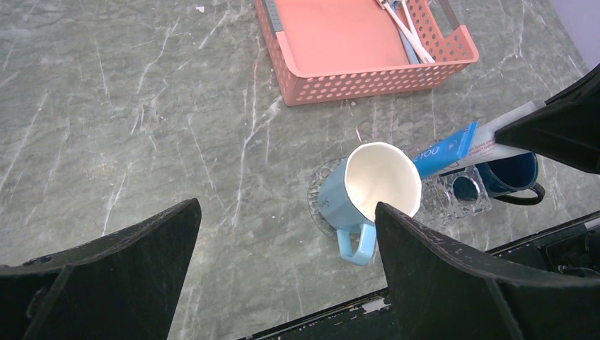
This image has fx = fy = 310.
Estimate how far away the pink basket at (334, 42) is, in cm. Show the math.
Real size ≈ 30.1 cm
Edge pixels: (269, 52), (477, 52)
Size in the image = 477 - 269 = 208 px
Distance from the camera = focal length · real size / size in the image = 310 · 30.1 / 208 = 44.9 cm
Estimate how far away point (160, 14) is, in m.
0.418
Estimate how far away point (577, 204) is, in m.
0.513
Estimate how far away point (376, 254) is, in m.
0.390
